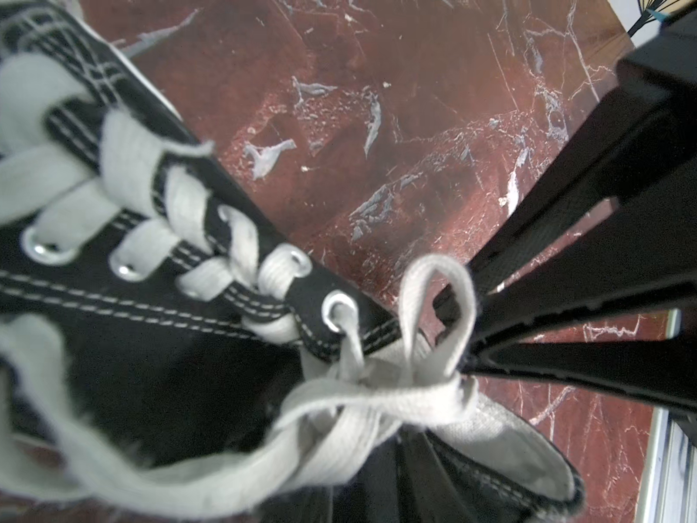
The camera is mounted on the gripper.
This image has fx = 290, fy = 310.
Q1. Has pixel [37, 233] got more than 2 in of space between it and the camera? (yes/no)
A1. yes

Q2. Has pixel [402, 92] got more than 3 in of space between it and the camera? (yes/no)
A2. yes

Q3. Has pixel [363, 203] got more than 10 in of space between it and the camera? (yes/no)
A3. no

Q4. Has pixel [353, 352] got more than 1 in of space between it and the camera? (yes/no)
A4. yes

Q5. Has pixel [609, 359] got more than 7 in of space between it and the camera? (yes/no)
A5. no

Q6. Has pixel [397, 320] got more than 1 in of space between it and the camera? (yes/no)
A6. yes

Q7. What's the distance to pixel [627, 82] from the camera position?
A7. approx. 2.9 in

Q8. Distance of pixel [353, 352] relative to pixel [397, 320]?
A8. approx. 0.6 in

